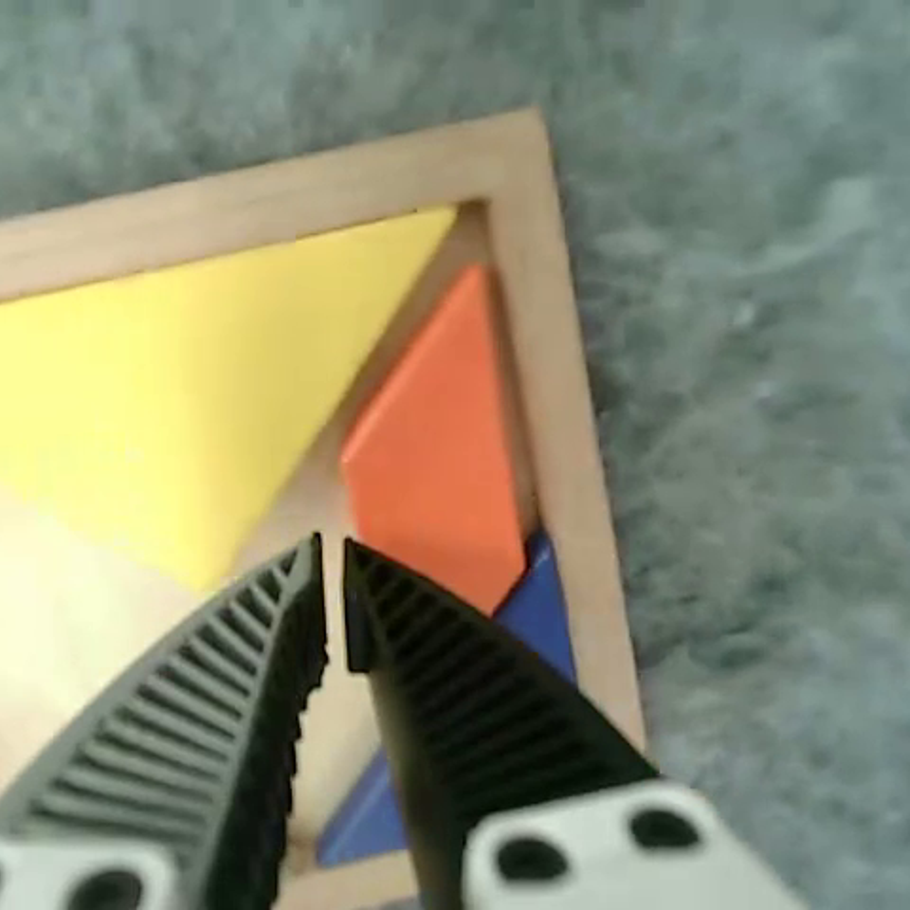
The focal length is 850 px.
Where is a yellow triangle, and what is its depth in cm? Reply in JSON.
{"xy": [148, 406], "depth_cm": 12.2}
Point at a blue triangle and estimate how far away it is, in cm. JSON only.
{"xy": [364, 829], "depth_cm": 14.4}
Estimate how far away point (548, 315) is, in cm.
12.6
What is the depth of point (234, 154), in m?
0.126
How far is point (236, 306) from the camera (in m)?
0.121
